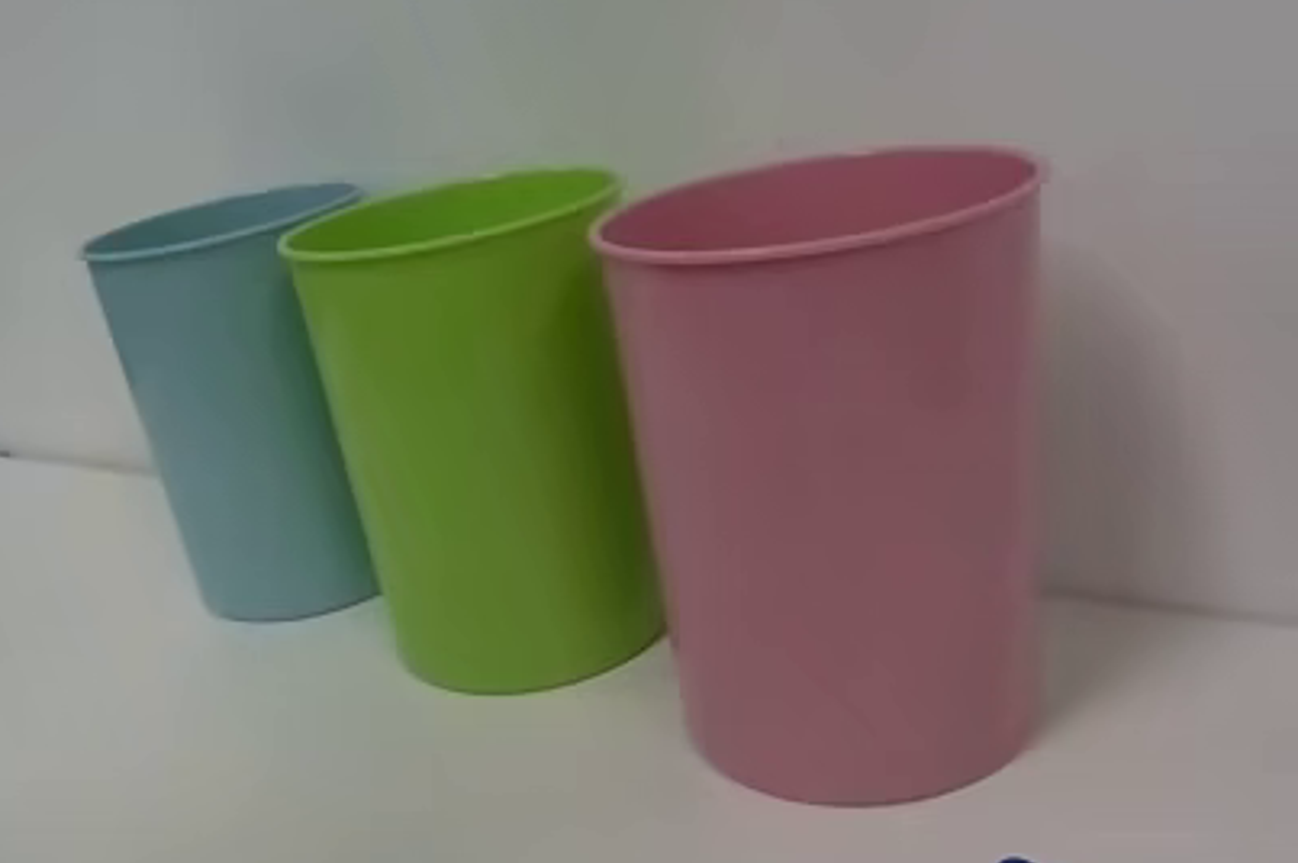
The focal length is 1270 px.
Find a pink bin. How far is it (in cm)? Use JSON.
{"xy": [832, 426], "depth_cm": 42.2}
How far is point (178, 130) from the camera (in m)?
0.825
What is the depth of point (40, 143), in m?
0.916
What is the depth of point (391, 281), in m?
0.528
